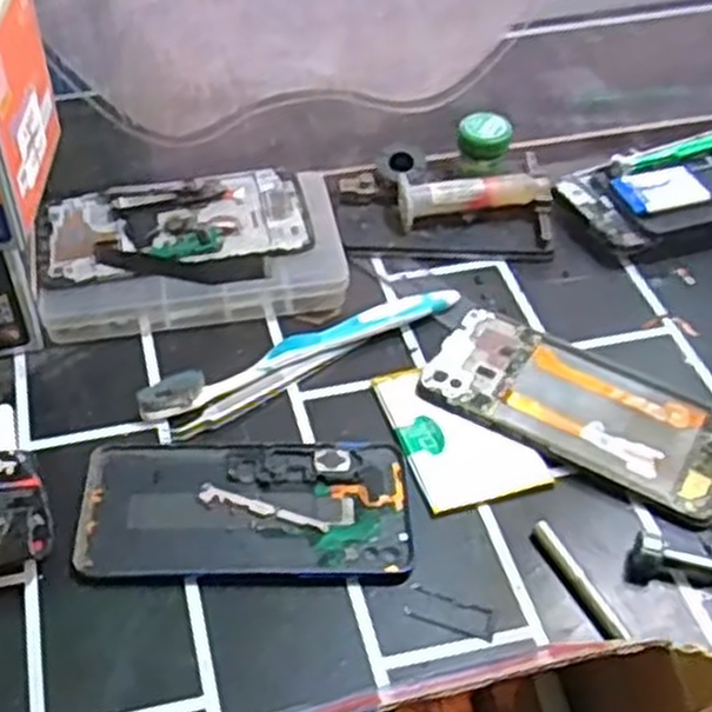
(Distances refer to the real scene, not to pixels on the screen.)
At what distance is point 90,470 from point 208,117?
0.732 feet

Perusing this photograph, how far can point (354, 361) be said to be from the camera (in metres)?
0.504

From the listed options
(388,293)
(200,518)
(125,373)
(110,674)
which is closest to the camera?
(110,674)

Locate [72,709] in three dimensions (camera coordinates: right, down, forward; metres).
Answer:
(-0.117, 0.145, 0.367)

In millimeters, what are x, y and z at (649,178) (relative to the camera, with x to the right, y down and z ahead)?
(171, -105, 582)

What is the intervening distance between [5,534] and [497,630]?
216 millimetres

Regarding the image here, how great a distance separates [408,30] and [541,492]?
0.900ft

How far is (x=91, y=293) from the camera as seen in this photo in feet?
1.655

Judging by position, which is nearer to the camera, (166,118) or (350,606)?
(350,606)

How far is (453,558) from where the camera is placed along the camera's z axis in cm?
42.4

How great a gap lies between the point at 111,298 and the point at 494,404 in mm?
214

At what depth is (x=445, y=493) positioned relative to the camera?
44.6 cm

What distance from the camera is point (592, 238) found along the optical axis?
569 mm

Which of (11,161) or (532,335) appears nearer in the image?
(11,161)

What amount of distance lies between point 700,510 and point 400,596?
0.476ft

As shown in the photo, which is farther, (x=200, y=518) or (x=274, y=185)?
(x=274, y=185)

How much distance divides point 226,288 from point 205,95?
0.379 feet

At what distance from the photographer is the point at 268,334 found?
0.518 metres

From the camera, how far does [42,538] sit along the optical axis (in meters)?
0.414

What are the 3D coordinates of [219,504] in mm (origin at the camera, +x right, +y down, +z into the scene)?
(-66, 70, 433)

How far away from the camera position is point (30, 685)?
0.371 meters

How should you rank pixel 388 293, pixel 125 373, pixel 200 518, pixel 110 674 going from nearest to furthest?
1. pixel 110 674
2. pixel 200 518
3. pixel 125 373
4. pixel 388 293

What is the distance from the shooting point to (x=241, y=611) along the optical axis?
40.0cm
